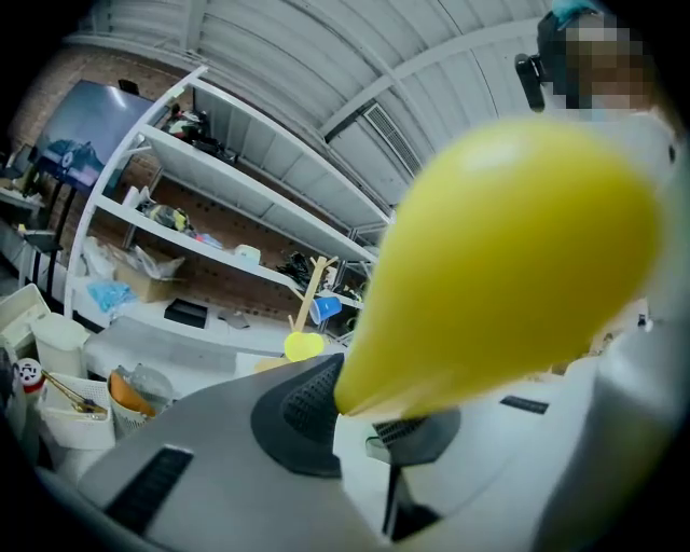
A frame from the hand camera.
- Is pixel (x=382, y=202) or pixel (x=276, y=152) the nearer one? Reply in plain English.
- Comparing how far pixel (x=382, y=202) and pixel (x=276, y=152) are from the camera, the nearer is pixel (x=276, y=152).
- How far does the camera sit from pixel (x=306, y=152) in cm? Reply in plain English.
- Judging by eye, pixel (x=306, y=152) is 93 cm from the camera.
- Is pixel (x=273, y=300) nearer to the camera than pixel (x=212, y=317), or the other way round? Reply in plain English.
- Looking at pixel (x=212, y=317) and pixel (x=273, y=300), what sits nearer the lens is pixel (x=212, y=317).
